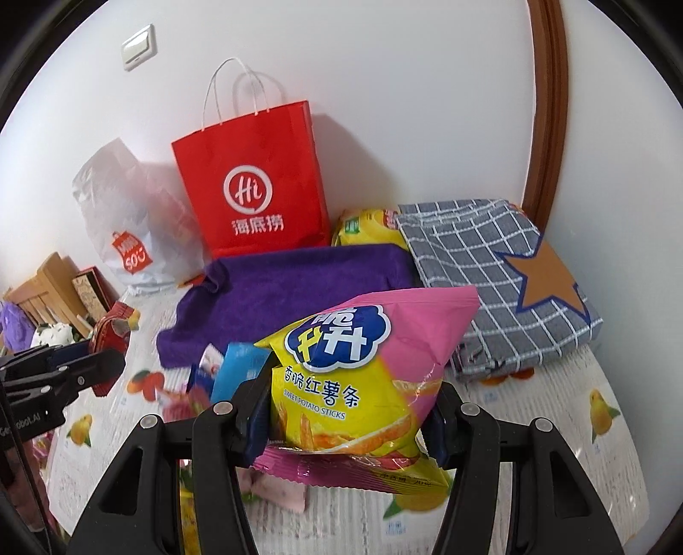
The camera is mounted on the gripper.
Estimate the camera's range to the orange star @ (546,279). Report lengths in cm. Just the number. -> 31.9
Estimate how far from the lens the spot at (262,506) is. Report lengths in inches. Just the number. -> 6.9
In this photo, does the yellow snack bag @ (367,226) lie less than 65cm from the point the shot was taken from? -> Yes.
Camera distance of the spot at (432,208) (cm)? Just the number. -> 45.3
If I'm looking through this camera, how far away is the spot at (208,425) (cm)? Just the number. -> 6.4
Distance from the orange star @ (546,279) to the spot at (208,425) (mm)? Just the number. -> 436
